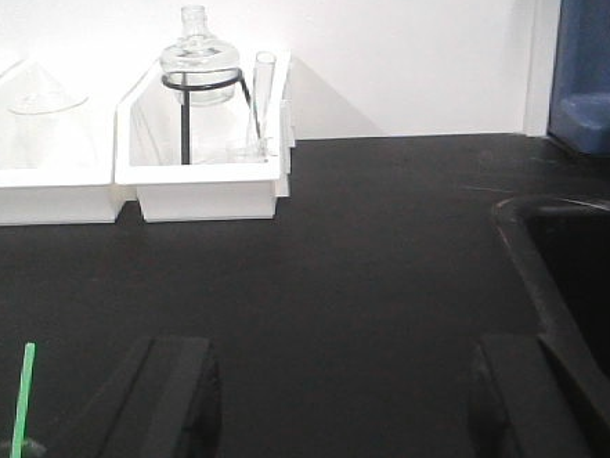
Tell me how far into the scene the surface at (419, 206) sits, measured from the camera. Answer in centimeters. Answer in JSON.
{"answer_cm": 69.1}

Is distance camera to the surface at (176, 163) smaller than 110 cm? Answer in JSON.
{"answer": true}

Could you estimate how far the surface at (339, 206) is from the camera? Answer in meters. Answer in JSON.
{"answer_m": 0.699}

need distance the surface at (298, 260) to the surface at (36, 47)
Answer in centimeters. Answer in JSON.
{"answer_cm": 45.0}

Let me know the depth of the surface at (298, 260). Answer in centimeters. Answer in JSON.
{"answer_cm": 61.2}

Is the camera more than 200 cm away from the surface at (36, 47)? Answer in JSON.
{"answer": false}

